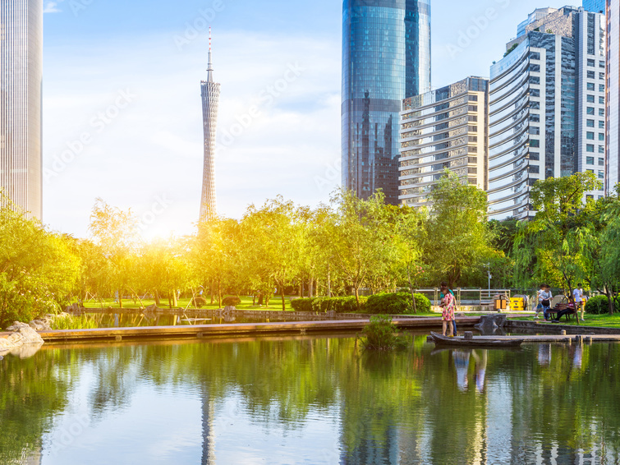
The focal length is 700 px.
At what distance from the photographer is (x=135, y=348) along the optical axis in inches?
900

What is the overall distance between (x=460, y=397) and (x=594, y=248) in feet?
81.5

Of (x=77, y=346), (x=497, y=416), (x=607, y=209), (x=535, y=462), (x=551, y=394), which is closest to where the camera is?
(x=535, y=462)

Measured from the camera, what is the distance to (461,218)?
52337 mm

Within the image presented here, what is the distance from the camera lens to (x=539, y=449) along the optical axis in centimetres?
880

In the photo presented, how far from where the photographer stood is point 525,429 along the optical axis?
998 cm

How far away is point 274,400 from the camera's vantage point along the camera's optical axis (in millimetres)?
12527

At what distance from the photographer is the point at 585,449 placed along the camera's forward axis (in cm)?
878

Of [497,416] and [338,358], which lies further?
[338,358]

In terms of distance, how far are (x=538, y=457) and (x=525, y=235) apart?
4064cm

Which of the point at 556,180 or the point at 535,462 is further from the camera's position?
the point at 556,180

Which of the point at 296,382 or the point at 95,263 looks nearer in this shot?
the point at 296,382

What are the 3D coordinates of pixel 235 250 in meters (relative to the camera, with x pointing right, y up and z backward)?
(-5.64, -1.40, -53.18)

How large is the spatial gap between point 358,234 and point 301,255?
23.3ft

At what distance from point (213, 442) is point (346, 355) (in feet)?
36.5

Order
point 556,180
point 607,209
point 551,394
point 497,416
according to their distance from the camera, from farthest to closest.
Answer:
1. point 556,180
2. point 607,209
3. point 551,394
4. point 497,416

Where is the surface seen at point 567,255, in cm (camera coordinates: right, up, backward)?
(1298, -114, -3569)

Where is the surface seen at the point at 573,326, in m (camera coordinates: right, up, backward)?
(10.57, -3.77, -28.36)

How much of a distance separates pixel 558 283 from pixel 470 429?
3375 cm

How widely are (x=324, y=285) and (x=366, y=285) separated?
3.47 meters

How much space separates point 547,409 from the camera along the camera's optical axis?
37.7 ft

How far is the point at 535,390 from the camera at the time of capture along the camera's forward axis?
13408 mm

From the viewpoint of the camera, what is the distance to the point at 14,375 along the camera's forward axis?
632 inches
